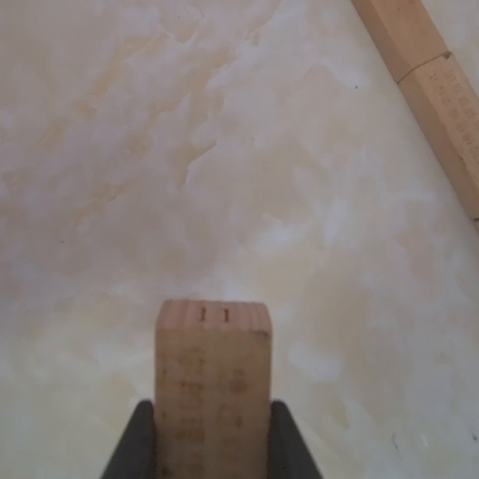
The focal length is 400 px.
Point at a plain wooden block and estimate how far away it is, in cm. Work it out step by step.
Location: (213, 337)
Edge pixels: (157, 426), (268, 428)
Apparent size = √((268 − 157)² + (428 − 426)²) = 111 px
Real size ≈ 2.3 cm
Distance from the camera = focal length × real size ÷ apparent size = 400 × 2.3 ÷ 111 = 8.3 cm
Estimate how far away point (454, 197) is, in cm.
20.5
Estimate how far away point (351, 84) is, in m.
0.21
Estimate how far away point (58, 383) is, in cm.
18.0
